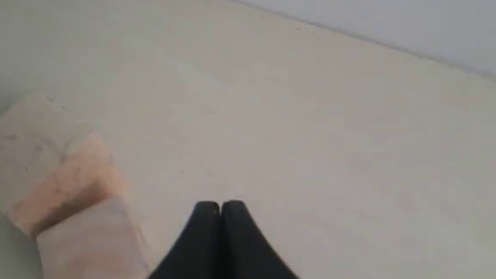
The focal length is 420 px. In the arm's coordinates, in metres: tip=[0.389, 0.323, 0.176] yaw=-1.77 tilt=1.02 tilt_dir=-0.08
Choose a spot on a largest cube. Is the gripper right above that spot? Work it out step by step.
Largest cube: pixel (16, 154)
Where the gripper would land: below the picture
Gap right in the picture ≈ -0.164 m
Gap up in the picture ≈ 0.113 m
Picture right, in the arm's axes = (cos(yaw), sin(yaw)) = (cos(-1.77), sin(-1.77)) = (-0.198, -0.980)
Picture up, in the arm's axes = (-sin(yaw), cos(yaw)) = (0.980, -0.198)
Move = gap right × picture right + gap up × picture up = -0.164 × (-0.198, -0.980) + 0.113 × (0.980, -0.198) = (0.143, 0.138) m
Goal = tip + move = (0.389, 0.323) + (0.143, 0.138) = (0.532, 0.461) m
Distance to move = √(0.143² + 0.138²) = 0.199 m
Lined up (within 0.02 m)? 0.199 ≥ 0.02, so no
